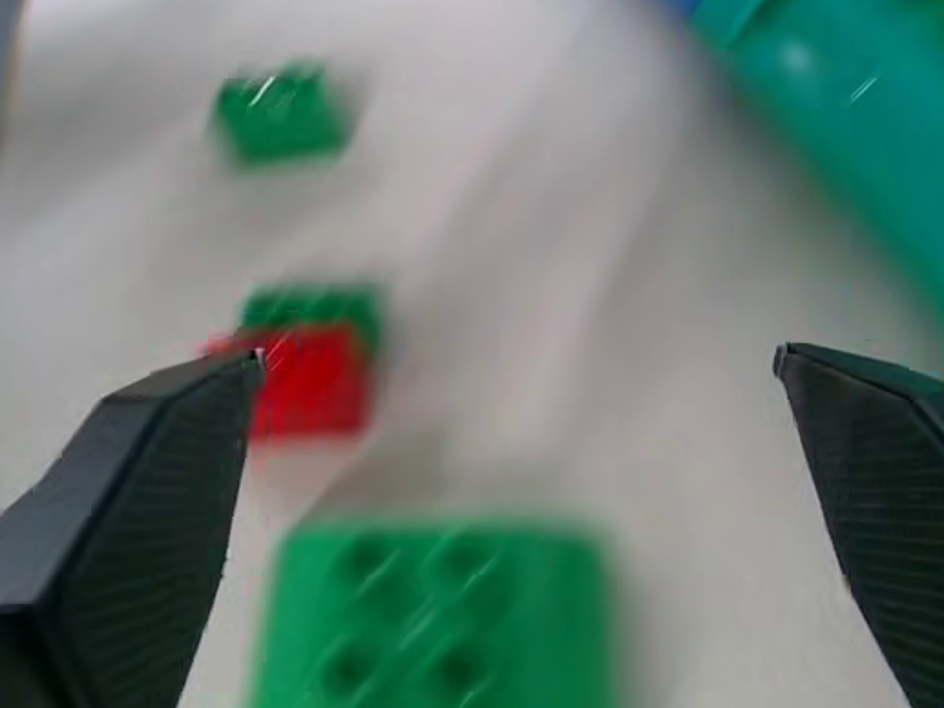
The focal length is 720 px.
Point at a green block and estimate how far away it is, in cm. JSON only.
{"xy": [278, 115], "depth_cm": 19.2}
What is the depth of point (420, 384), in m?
0.157
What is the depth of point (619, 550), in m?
0.128
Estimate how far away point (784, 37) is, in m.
0.140
